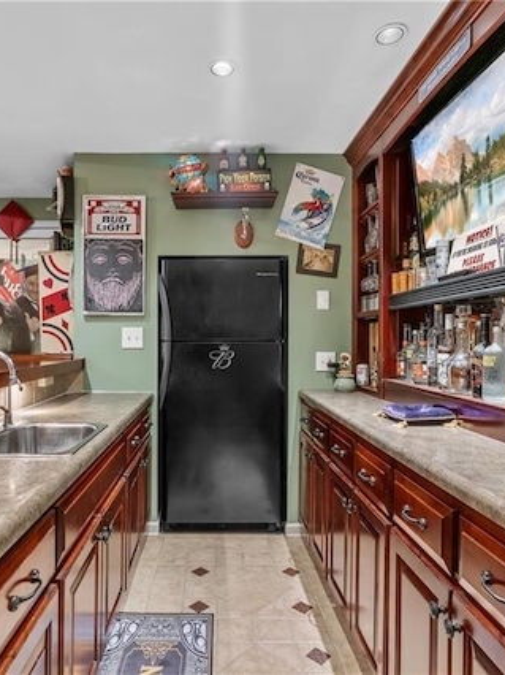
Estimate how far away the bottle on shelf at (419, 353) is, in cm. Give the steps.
Endpoints: (420, 330), (419, 384)
Actual size ≈ 25.0 cm
Size in the image = sqrt((420 - 419)^2 + (384 - 330)^2) = 54 px
Focal length ≈ 470 px
Depth = focal length * actual size / size in the image = 470 * 25.0 / 54 = 217.6 cm
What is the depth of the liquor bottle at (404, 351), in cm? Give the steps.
Endpoints: (408, 323), (402, 379)
Actual size ≈ 29.2 cm
Size in the image = sqrt((408 - 402)^2 + (379 - 323)^2) = 56 px
Depth = focal length * actual size / size in the image = 470 * 29.2 / 56 = 245.1 cm
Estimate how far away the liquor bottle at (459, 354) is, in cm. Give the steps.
Endpoints: (460, 314), (458, 393)
Actual size ≈ 31.3 cm
Size in the image = sqrt((460 - 458)^2 + (393 - 314)^2) = 79 px
Depth = focal length * actual size / size in the image = 470 * 31.3 / 79 = 186.2 cm
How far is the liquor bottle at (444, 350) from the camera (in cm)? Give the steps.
Endpoints: (448, 313), (441, 388)
Actual size ≈ 32.3 cm
Size in the image = sqrt((448 - 441)^2 + (388 - 313)^2) = 75 px
Depth = focal length * actual size / size in the image = 470 * 32.3 / 75 = 202.4 cm
